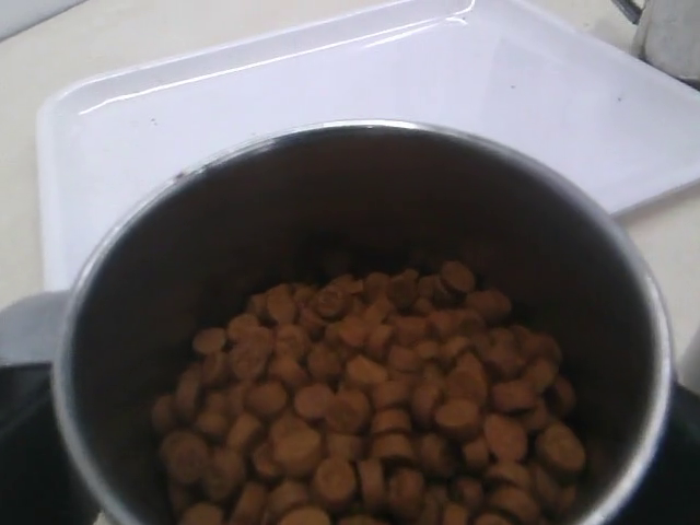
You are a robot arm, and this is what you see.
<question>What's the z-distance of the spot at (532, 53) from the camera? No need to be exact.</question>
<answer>Somewhere near 27 centimeters.</answer>
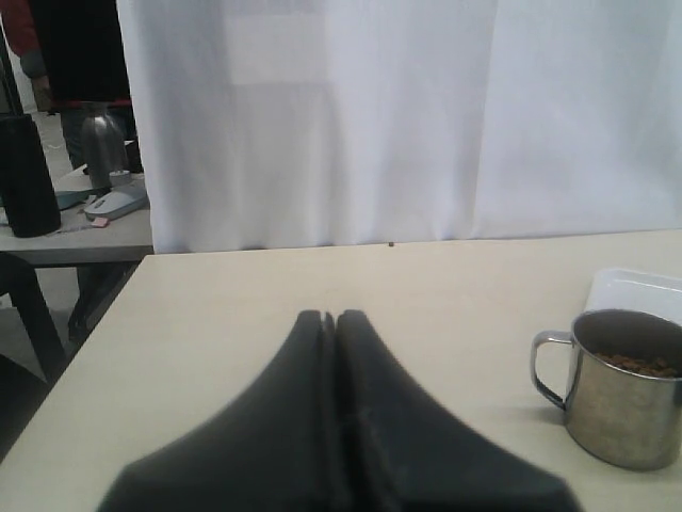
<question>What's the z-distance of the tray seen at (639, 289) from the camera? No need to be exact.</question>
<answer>Somewhere near 56 centimeters.</answer>
